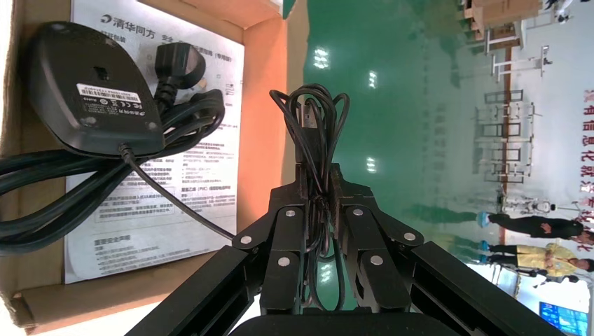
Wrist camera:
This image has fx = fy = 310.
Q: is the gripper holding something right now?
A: yes, it's gripping a bundled-up black cable.
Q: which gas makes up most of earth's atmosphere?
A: nitrogen
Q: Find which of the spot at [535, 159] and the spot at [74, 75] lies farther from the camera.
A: The spot at [535, 159].
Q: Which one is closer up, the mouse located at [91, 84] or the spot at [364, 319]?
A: The spot at [364, 319].
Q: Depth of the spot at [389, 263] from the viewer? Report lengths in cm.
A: 8.7 cm.
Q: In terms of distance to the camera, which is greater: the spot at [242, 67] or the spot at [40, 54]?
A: The spot at [242, 67].
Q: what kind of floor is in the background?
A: a shiny green floor
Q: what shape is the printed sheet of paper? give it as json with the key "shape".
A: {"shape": "rectangular"}
